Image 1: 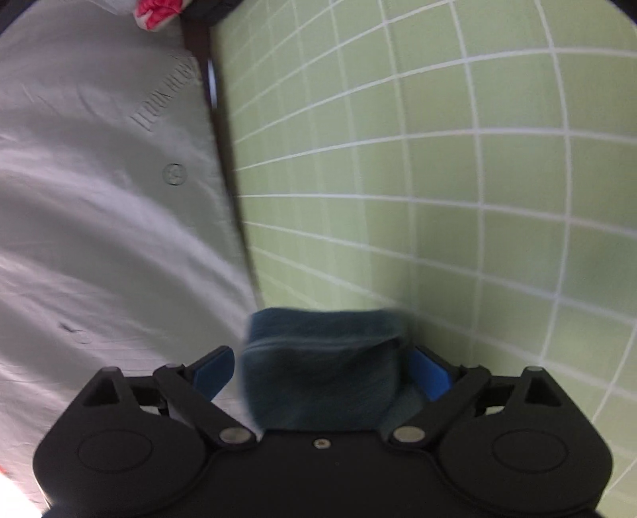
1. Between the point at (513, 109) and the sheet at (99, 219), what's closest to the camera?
point at (513, 109)
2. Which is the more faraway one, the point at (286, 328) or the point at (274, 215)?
point at (274, 215)
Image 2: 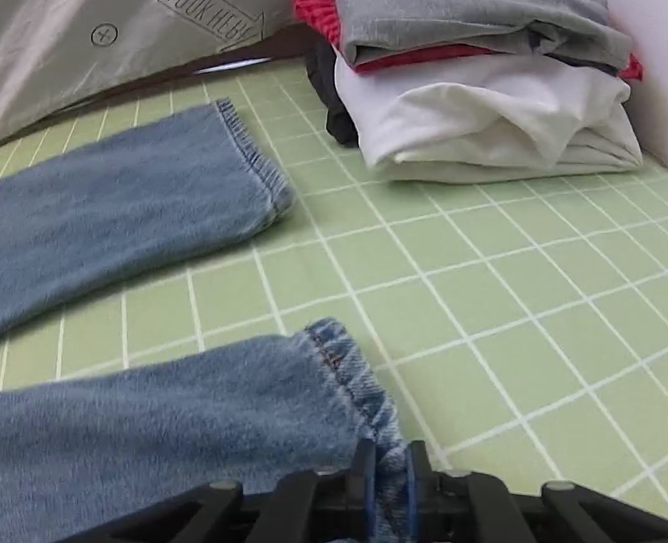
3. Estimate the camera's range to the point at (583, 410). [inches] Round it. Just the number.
7
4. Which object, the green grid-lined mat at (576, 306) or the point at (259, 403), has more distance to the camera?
green grid-lined mat at (576, 306)
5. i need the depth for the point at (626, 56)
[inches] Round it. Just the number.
11
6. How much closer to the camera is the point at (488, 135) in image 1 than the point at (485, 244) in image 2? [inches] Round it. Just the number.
6
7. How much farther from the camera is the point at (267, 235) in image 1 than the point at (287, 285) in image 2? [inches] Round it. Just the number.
3
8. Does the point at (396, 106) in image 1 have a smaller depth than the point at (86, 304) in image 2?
Yes.
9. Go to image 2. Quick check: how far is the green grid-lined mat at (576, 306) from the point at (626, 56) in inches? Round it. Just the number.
8
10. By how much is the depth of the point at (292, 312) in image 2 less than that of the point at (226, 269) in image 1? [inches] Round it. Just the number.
6
